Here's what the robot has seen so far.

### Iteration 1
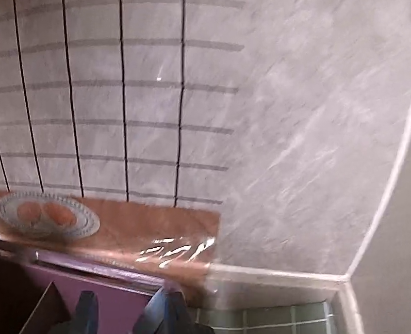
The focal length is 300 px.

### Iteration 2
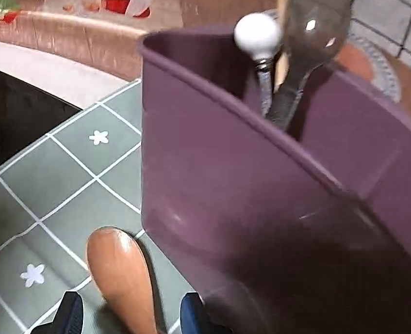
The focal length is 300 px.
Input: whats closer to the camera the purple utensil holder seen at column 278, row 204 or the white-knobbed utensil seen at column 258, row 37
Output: purple utensil holder
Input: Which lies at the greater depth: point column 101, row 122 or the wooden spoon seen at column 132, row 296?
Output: point column 101, row 122
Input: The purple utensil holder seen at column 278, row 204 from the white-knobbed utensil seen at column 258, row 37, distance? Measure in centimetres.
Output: 7.9
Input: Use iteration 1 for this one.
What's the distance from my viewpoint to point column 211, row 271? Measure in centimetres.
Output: 26.9
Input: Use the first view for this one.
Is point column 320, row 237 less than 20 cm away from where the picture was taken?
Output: Nope
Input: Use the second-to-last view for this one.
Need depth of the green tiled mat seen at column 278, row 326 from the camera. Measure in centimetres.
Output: 25.8
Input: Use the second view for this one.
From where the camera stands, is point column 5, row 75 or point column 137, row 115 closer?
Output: point column 137, row 115
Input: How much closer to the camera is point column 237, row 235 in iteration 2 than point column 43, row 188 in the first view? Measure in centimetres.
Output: 13.7
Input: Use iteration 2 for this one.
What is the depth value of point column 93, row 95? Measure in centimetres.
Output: 26.0
